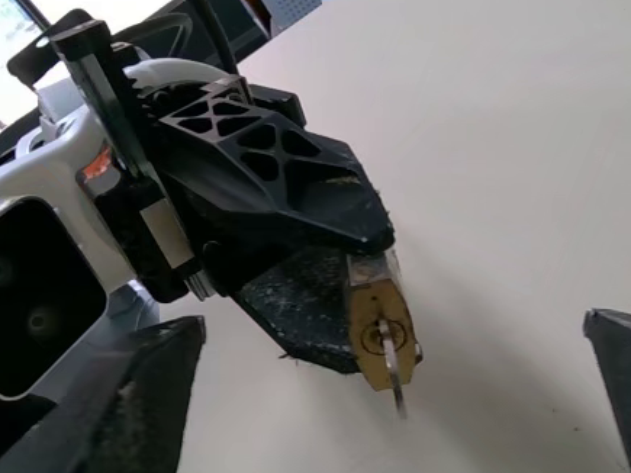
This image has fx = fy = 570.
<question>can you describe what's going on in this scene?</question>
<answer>a white and black robot arm reaches in from the left over a pale, mostly bare surface. its black gripper is next to a small brass-colored block with a thin metal piece sticking out of it. dark finger tips show at the left and right edges of the view.</answer>
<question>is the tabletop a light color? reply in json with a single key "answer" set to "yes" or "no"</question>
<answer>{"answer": "yes"}</answer>
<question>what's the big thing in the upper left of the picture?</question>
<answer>it's a white and black robot arm with a black gripper on the end.</answer>
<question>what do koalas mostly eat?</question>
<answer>koalas mostly eat eucalyptus leaves.</answer>
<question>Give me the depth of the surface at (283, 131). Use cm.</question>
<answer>About 11.2 cm</answer>
